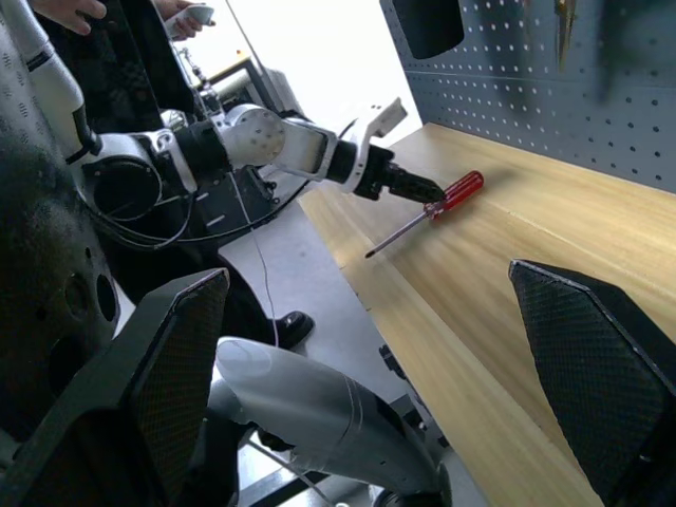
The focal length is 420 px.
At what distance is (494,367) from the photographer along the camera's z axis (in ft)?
1.04

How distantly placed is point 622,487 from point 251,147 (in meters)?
0.41

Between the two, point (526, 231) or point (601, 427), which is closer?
point (601, 427)

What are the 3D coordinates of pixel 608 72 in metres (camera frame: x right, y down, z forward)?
(0.240, -0.157, 0.357)

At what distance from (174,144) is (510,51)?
376mm

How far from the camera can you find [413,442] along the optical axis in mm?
513

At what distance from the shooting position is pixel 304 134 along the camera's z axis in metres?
0.45

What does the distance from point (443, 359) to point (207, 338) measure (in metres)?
0.30

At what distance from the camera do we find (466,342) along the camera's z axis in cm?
34.9

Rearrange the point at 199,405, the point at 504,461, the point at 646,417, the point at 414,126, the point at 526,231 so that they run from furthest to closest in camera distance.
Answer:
the point at 414,126
the point at 526,231
the point at 504,461
the point at 199,405
the point at 646,417

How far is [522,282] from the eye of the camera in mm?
98

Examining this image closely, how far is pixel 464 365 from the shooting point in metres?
0.33

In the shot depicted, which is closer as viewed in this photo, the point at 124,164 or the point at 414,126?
the point at 124,164

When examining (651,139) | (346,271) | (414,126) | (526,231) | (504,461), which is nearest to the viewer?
(504,461)

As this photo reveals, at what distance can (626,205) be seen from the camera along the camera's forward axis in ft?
1.26

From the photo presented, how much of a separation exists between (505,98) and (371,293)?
0.986ft

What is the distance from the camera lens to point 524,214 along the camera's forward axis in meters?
0.44

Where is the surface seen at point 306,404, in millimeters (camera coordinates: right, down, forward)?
(-25, 148, 406)

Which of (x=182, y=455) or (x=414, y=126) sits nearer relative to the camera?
(x=182, y=455)

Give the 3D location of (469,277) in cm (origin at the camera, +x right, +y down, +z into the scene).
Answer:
(13.6, 2.4, 41.2)

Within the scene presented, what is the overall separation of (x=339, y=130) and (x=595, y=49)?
0.843ft

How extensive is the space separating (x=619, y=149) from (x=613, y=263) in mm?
128

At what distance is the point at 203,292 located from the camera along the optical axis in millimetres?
86
